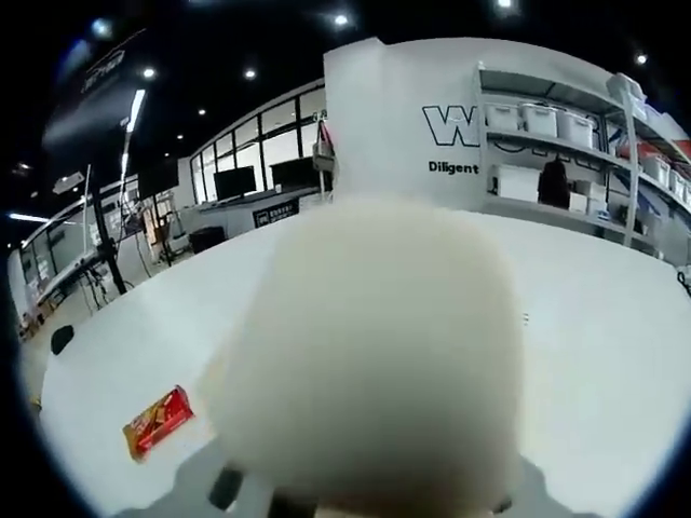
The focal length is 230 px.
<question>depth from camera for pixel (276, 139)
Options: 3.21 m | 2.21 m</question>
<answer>3.21 m</answer>
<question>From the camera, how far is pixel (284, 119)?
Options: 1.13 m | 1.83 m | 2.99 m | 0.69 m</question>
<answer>2.99 m</answer>
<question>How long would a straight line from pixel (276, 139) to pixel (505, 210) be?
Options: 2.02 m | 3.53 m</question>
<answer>3.53 m</answer>
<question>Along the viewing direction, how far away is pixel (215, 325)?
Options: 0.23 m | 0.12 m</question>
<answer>0.23 m</answer>
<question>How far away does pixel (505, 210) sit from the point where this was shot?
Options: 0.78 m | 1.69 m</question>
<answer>1.69 m</answer>
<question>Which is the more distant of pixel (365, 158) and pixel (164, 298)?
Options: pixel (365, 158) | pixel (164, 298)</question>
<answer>pixel (365, 158)</answer>
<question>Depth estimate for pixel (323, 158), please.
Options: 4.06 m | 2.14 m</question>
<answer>2.14 m</answer>
